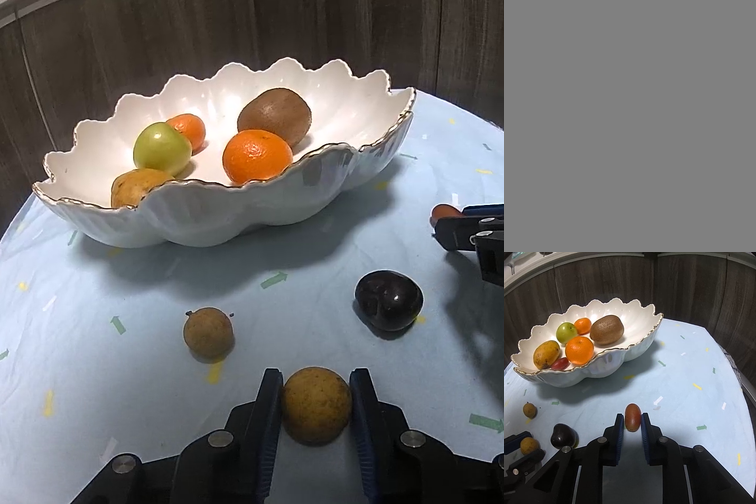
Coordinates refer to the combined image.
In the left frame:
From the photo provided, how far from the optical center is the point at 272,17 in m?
0.527

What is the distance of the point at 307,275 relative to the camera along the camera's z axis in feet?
0.544

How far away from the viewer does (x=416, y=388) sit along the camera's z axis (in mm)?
107

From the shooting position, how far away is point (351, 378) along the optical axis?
0.107 metres

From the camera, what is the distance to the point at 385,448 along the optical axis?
0.064 m

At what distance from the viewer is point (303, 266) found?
17.1 centimetres

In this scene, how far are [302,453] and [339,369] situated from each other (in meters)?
0.038

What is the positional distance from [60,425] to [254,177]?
0.178 metres

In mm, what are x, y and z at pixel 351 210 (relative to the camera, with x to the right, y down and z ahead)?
(63, -27, 199)

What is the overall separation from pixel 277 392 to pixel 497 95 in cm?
47.8

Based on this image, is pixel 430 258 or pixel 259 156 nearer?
pixel 430 258

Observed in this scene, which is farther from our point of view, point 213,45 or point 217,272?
point 213,45

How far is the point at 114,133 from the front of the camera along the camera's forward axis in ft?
0.939

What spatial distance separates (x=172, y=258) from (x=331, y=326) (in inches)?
4.23

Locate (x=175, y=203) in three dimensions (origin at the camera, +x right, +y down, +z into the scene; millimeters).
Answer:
(-32, -20, 129)

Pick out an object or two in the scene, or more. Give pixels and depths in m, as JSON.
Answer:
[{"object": "scalloped white bowl", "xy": [225, 211], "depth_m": 0.139}, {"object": "small brown fruit", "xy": [208, 334], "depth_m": 0.132}, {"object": "round yellow-brown fruit", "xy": [316, 404], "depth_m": 0.094}, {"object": "dark plum", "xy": [389, 300], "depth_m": 0.121}]

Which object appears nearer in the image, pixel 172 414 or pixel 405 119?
pixel 172 414

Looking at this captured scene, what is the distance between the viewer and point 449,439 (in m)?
0.088
